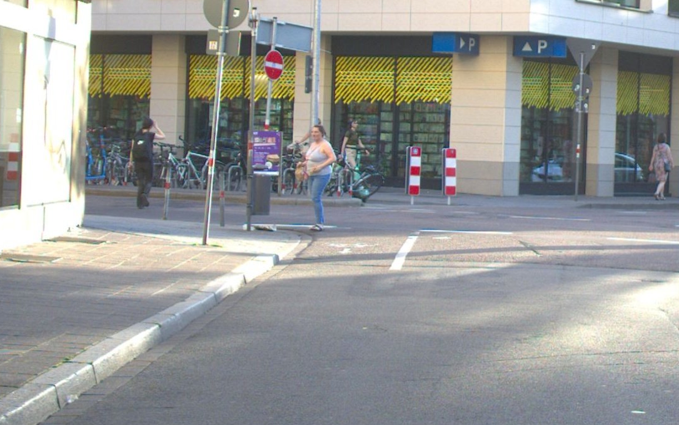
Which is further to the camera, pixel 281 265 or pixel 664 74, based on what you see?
pixel 664 74

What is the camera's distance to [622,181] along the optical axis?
54.8 m

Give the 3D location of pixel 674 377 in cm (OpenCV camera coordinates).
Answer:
(210, 103, 1339)

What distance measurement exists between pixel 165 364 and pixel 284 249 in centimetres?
1294

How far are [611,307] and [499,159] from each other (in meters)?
32.4

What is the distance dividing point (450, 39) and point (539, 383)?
3764 cm

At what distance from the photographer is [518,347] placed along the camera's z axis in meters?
15.1

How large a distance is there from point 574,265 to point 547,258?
0.88 metres

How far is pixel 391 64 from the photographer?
53.2 metres

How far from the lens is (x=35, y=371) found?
1249 centimetres

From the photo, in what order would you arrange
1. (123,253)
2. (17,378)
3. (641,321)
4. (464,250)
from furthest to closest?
(464,250), (123,253), (641,321), (17,378)

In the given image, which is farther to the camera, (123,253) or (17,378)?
(123,253)

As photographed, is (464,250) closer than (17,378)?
No

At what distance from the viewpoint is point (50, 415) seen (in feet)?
37.3

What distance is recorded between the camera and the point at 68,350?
13575mm

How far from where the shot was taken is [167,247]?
2479 centimetres

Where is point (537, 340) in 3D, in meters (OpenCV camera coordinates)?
(1.46, 0.93, 15.78)

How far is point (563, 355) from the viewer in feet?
47.8

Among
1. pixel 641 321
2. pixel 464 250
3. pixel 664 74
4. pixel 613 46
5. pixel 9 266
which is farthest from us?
pixel 664 74

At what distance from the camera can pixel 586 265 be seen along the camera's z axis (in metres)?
24.6

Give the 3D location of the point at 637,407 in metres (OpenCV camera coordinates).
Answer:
(1.65, 1.07, 11.86)

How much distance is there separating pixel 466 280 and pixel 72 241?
17.9ft

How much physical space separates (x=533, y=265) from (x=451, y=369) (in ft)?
37.0
